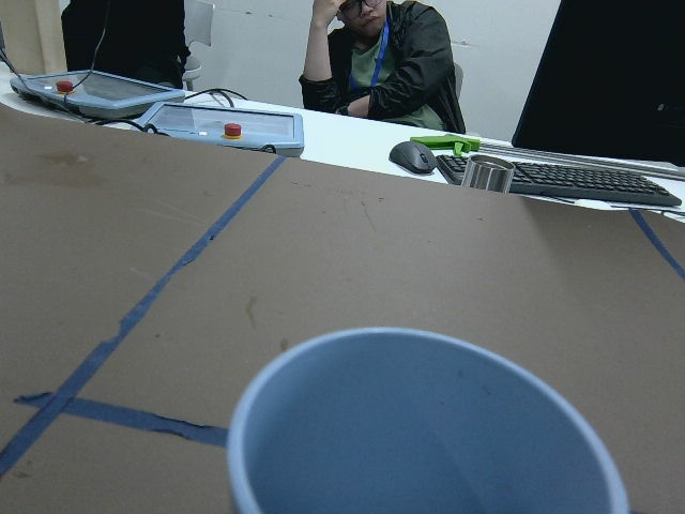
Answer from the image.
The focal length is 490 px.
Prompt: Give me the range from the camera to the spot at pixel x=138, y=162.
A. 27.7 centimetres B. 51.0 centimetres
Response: B. 51.0 centimetres

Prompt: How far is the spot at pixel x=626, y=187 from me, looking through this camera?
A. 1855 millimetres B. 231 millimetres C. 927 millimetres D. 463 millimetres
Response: C. 927 millimetres

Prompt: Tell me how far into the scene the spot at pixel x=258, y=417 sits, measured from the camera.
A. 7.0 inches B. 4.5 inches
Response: B. 4.5 inches

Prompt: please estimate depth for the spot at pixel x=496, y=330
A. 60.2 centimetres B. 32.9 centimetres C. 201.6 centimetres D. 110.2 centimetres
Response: B. 32.9 centimetres

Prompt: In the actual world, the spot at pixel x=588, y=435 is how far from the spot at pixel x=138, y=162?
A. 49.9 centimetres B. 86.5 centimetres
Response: A. 49.9 centimetres

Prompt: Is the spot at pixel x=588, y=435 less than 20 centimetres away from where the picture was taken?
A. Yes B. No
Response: A. Yes

